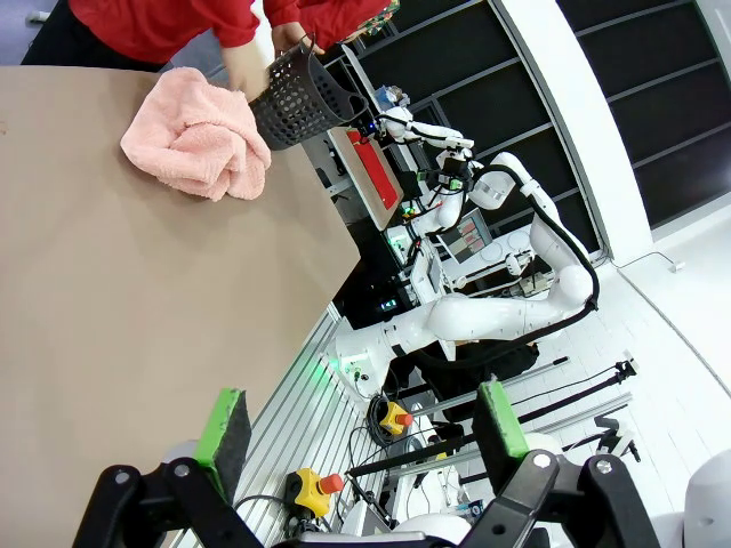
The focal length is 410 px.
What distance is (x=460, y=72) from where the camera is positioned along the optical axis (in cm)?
429.9

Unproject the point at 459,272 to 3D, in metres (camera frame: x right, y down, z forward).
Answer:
(0.778, -0.068, 3.330)

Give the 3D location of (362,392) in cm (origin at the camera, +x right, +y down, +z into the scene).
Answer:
(-0.5, 31.7, 115.1)

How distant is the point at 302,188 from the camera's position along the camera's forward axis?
106.1 cm

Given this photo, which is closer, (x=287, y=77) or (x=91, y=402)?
(x=91, y=402)

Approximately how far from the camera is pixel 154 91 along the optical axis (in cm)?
58.0

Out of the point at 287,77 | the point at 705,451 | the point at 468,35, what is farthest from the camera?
the point at 468,35

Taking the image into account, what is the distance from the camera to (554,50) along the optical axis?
3685 mm

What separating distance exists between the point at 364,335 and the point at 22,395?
3.047 ft

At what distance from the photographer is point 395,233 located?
225.0 centimetres

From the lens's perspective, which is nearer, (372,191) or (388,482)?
(388,482)

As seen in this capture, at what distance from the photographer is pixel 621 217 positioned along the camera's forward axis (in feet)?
13.97

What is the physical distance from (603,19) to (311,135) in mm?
4516

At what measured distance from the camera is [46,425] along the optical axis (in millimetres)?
284

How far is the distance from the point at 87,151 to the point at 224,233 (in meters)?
0.28

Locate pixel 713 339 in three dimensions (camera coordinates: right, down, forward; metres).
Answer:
(2.946, 0.499, 2.585)

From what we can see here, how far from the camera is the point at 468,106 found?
175.22 inches

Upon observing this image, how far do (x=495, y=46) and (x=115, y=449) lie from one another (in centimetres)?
502.0

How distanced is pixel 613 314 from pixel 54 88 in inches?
180.37

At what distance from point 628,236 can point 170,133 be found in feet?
16.87

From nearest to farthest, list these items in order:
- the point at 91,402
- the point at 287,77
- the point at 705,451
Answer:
the point at 91,402
the point at 287,77
the point at 705,451

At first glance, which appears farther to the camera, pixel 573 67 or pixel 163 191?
pixel 573 67

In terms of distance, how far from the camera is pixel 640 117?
3.82m
